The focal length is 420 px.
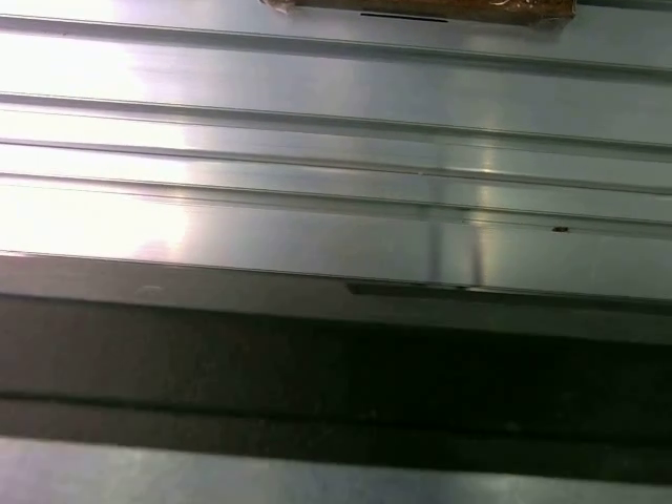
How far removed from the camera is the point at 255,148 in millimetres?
216

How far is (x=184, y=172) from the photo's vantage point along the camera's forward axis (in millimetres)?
215

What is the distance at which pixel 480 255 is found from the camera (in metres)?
0.216

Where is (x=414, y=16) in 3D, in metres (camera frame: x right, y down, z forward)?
(0.042, -0.124, 0.213)

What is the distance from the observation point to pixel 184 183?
0.215 m

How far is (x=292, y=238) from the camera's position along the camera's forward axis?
0.216 m

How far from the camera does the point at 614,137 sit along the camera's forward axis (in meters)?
0.217

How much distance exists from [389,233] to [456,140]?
0.060m

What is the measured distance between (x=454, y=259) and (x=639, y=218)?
10.3 cm

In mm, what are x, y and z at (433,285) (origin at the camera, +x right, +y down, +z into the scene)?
(51, 15, 215)

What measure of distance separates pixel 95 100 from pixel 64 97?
16 millimetres

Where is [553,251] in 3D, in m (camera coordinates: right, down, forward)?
(0.115, -0.003, 0.217)

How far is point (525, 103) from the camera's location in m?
0.216

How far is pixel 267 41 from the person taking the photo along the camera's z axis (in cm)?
21.3

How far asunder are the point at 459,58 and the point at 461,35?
12mm

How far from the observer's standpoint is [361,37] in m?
0.213

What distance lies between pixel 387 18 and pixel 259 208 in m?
0.118

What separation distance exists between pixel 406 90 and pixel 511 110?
0.183ft
